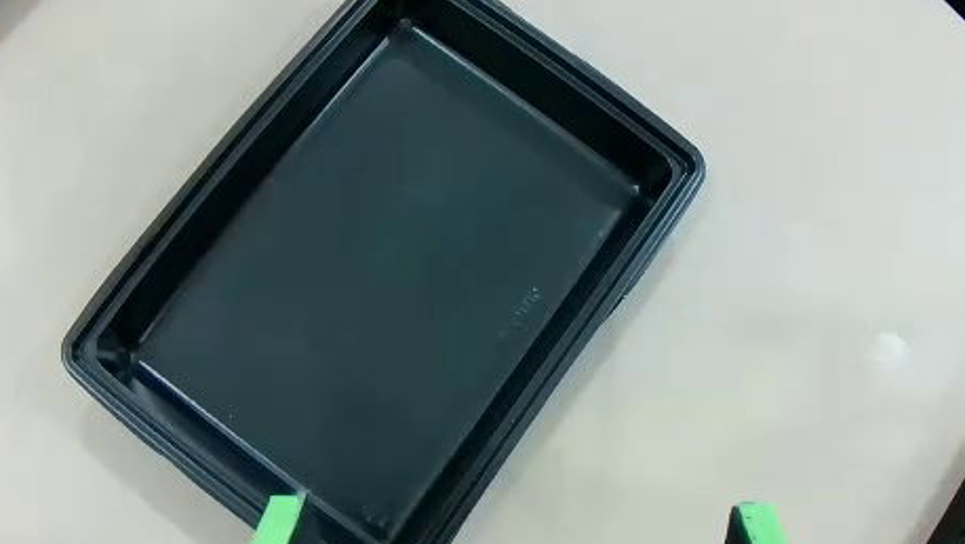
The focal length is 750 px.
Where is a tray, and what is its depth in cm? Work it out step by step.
Pixel: (344, 323)
Endpoints: (216, 150), (550, 389)
Apparent size = √((550 − 216)² + (389 − 150)²) = 411 px
Physical size ≈ 13.5 cm
Depth = focal length × physical size ÷ apparent size = 750 × 13.5 ÷ 411 = 24.6 cm
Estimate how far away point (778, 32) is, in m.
0.306
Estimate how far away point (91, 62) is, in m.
0.258
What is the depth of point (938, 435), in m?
0.289
